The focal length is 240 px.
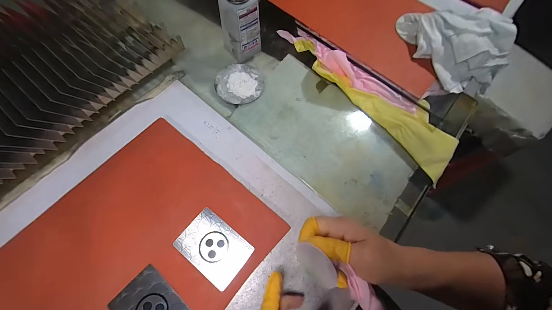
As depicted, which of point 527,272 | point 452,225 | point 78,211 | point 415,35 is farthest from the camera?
point 452,225

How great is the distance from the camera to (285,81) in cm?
42.8

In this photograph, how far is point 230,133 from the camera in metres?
0.380

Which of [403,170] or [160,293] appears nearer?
[160,293]

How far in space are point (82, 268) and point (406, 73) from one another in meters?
0.564

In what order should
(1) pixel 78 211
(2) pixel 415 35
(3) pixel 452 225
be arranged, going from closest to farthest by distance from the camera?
(1) pixel 78 211
(2) pixel 415 35
(3) pixel 452 225

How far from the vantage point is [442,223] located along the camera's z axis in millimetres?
1179

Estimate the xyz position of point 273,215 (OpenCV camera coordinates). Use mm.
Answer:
(-4, 85, 331)

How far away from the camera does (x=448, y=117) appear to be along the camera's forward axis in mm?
486

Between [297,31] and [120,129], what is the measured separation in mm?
364

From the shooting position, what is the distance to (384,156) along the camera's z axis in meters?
0.389

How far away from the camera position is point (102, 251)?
297 mm

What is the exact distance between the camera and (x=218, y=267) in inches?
11.76

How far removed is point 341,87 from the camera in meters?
0.408

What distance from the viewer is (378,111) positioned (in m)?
0.395

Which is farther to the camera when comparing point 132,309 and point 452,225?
point 452,225

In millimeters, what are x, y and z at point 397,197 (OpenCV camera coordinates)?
(186, 65, 362)

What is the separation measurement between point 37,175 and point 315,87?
454 millimetres

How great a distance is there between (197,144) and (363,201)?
27.2 centimetres

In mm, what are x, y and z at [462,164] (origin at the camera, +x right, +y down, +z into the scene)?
(946, 49, 1200)

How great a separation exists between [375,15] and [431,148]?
27.4 cm

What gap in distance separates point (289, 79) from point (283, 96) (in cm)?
3.8

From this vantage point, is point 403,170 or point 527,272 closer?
point 527,272
